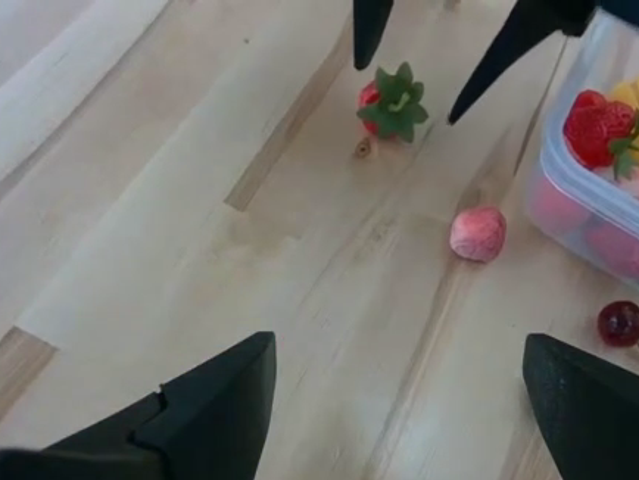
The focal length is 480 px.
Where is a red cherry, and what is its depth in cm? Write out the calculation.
Position in the image: (620, 320)
Edges: (622, 301), (622, 348)
Size in the image = 348 - 301 = 47 px
True size ≈ 2.3 cm
Distance = focal length × true size / size in the image = 480 × 2.3 / 47 = 23.5 cm
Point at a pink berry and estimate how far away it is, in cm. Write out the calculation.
Position in the image: (479, 233)
Edges: (449, 234), (505, 234)
Size in the image = 505 - 449 = 56 px
True size ≈ 2.8 cm
Distance = focal length × true size / size in the image = 480 × 2.8 / 56 = 24.0 cm
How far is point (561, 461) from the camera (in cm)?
9.1
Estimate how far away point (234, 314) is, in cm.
22.2
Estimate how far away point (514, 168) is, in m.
0.279
